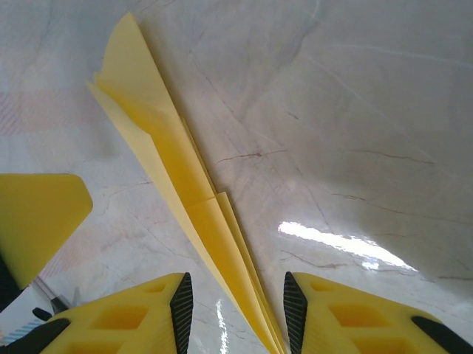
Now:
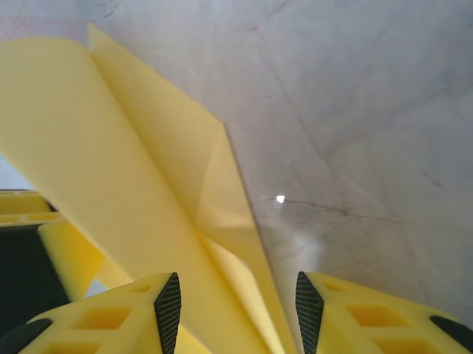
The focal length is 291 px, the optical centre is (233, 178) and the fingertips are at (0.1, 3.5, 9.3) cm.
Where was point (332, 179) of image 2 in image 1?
[247, 134]
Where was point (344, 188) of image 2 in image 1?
[254, 138]
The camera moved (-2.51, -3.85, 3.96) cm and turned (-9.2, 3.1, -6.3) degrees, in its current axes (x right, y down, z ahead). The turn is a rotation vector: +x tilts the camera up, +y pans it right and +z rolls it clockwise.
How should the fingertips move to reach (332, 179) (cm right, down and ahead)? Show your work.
Match in image 1: (247, 134)
Lens distortion: small
With the camera's turn undone = (247, 134) rotated by (9.2, -3.1, 6.3) degrees = (239, 86)
Shift in x = 239 - 332 = -93 px
Pixels from centre = 239 - 233 = 6 px
Depth = (focal length · move right - pixels from centre · move ahead) / shift = (291 · (-2.51) - 6 · 3.96) / (-93) = (-730.41 - 23.76) / (-93) = -754.17 / (-93) = 8.1 cm
Right of the camera = (x - centre x) · depth / focal length = (332 - 233) · 8.1 / 291 = 2.8 cm
Down from the camera = (y - centre y) · depth / focal length = (179 - 178) · 8.1 / 291 = 0.0 cm
Offset = (right, down, depth) - fingertips = (2.8, 0.0, 8.1) - (0.1, 3.5, 9.3) = (2.7, -3.5, -1.2) cm
Between the fingers? no
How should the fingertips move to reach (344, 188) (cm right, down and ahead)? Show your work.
Match in image 1: (254, 138)
Lens distortion: small
With the camera's turn undone = (254, 138) rotated by (9.2, -3.1, 6.3) degrees = (246, 91)
Shift in x = 246 - 344 = -98 px
Pixels from centre = 246 - 233 = 13 px
Depth = (focal length · move right - pixels from centre · move ahead) / shift = (291 · (-2.51) - 13 · 3.96) / (-98) = (-730.41 - 51.48) / (-98) = -781.89 / (-98) = 8.0 cm
Right of the camera = (x - centre x) · depth / focal length = (344 - 233) · 8.0 / 291 = 3.1 cm
Down from the camera = (y - centre y) · depth / focal length = (188 - 178) · 8.0 / 291 = 0.3 cm
Offset = (right, down, depth) - fingertips = (3.1, 0.3, 8.0) - (0.1, 3.5, 9.3) = (3.0, -3.2, -1.3) cm
Between the fingers? no
